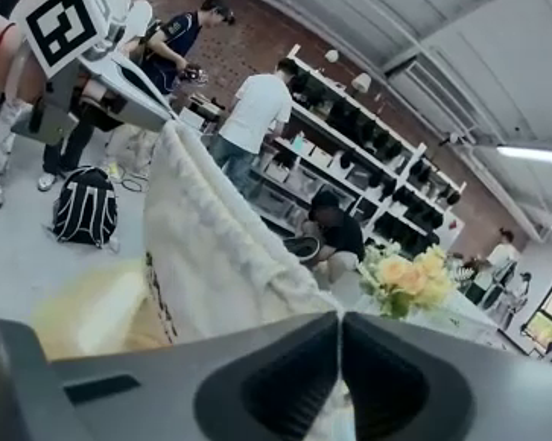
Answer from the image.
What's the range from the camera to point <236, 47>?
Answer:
Around 9.0ft.
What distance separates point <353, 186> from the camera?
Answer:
It's 8.9ft away.
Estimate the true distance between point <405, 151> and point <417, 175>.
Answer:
Roughly 1.3ft in a straight line.
